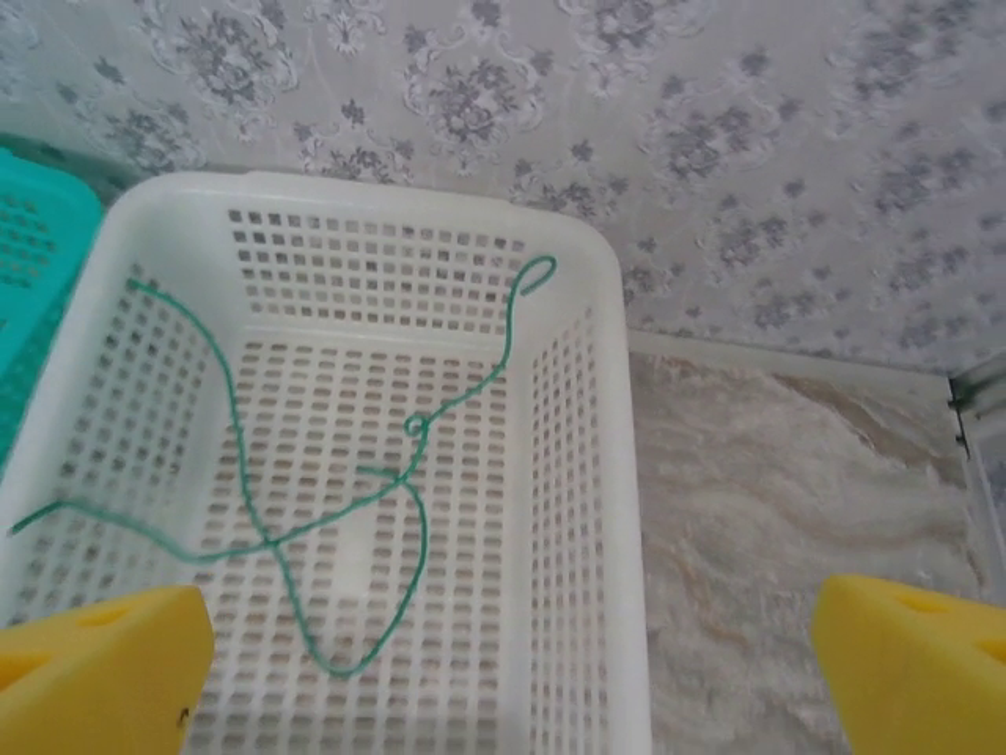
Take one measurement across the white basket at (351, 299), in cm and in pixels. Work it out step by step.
Actual span: about 26.4 cm
Opposite edges: (11, 462), (634, 464)
Span in the image = sqrt((634 - 11)^2 + (464 - 462)^2) = 623 px
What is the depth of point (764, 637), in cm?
36.7
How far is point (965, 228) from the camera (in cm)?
34.2
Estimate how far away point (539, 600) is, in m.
0.328
